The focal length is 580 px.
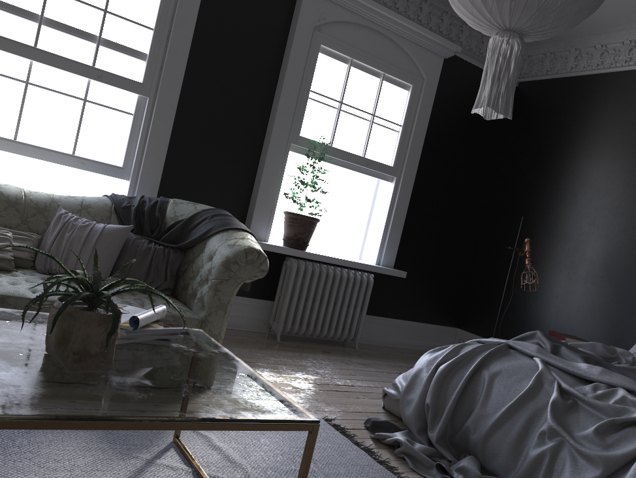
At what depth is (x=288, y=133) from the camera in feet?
18.3

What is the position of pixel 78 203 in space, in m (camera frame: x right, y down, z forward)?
(-1.76, -0.26, 4.26)

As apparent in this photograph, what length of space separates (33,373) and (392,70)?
17.1ft

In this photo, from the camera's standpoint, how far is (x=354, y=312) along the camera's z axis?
6.10m

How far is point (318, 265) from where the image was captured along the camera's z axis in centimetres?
571

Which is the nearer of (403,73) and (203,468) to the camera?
(203,468)

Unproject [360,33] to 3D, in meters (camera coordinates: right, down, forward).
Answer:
(0.43, -2.08, 5.91)

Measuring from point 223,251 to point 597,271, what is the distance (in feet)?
13.5

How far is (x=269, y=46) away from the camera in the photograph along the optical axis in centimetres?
552

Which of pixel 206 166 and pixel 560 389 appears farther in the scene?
pixel 206 166

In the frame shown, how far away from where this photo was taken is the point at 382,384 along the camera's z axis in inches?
193

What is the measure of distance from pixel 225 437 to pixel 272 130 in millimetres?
3253

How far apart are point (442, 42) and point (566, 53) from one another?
159cm

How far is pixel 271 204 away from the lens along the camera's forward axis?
18.4 ft

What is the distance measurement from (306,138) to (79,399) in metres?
4.44

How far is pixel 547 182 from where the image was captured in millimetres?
6685

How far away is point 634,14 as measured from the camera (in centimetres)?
572

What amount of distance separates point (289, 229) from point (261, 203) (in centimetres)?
38

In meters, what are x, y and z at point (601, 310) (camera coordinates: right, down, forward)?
(2.88, 0.73, 5.85)

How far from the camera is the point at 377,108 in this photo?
6154 mm

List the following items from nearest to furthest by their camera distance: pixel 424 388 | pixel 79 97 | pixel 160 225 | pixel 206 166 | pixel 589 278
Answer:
pixel 424 388 < pixel 160 225 < pixel 79 97 < pixel 206 166 < pixel 589 278

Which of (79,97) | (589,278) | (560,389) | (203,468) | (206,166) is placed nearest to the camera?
(203,468)

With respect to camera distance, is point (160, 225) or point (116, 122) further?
point (116, 122)
